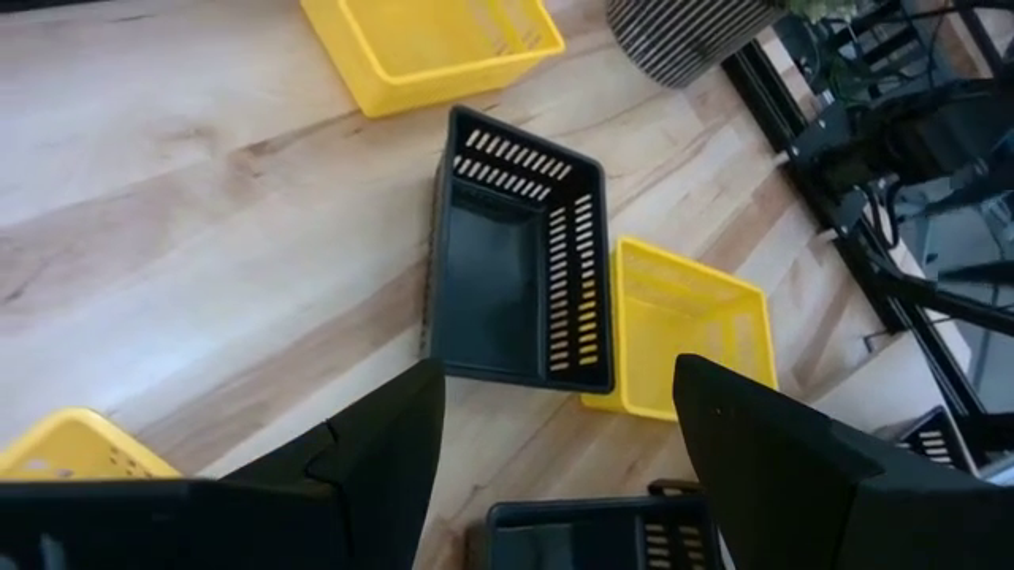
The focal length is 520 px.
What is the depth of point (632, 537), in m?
0.333
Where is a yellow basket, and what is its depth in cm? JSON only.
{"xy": [423, 53], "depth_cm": 36.1}
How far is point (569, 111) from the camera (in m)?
0.428
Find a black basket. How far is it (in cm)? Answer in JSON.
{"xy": [645, 532], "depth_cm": 33.4}
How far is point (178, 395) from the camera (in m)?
0.229
